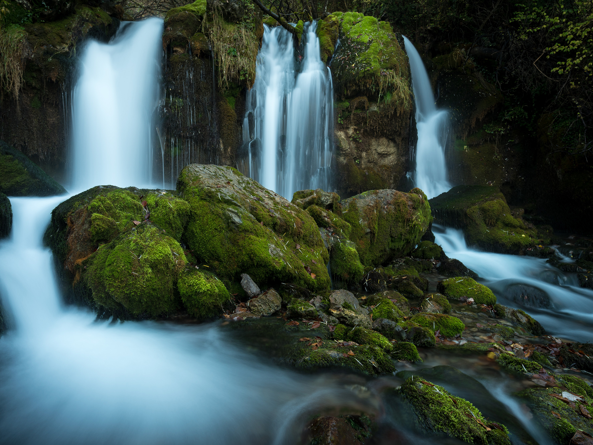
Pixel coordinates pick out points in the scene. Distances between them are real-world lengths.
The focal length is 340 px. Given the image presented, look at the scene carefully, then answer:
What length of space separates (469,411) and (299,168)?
977cm

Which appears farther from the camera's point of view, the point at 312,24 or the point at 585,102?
the point at 312,24

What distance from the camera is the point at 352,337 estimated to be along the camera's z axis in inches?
143

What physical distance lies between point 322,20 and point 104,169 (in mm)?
9924

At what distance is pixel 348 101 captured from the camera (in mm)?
12220

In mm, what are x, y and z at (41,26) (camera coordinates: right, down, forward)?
(-7179, -5509, 9274)

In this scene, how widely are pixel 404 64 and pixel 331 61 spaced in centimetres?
281

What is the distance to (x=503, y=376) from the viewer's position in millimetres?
3225

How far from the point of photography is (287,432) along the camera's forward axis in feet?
7.89

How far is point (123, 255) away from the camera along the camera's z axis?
378 cm

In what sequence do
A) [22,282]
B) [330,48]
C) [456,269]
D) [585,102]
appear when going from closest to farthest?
[22,282], [456,269], [585,102], [330,48]

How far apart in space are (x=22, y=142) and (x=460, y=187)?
13765mm

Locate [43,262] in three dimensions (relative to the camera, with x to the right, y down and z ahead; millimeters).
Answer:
(-3548, 560, 4614)

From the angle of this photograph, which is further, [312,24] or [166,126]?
[312,24]

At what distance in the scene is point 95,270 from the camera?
12.4ft

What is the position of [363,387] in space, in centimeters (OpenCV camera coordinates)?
(57, 141, 288)

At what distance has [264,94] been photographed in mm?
11422

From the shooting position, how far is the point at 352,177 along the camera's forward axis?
41.0ft

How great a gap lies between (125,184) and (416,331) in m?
8.86

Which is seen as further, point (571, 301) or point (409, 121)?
point (409, 121)

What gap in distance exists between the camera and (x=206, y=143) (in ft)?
35.3

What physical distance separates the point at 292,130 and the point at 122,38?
20.8 ft

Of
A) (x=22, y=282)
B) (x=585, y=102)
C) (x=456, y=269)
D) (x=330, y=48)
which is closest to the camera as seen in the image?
(x=22, y=282)
